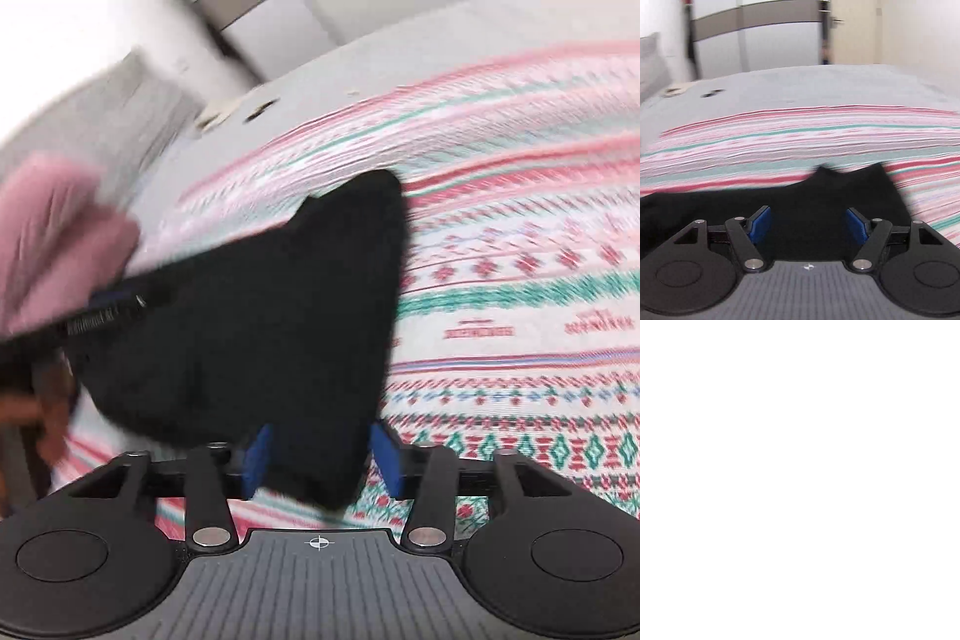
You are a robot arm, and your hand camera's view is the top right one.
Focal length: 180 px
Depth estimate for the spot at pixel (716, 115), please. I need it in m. 0.54
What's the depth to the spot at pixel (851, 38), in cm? 187
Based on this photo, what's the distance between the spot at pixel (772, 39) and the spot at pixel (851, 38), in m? 1.01
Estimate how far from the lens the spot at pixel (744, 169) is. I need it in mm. 320
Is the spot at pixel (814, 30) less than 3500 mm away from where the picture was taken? yes
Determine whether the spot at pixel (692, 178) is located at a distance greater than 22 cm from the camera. yes
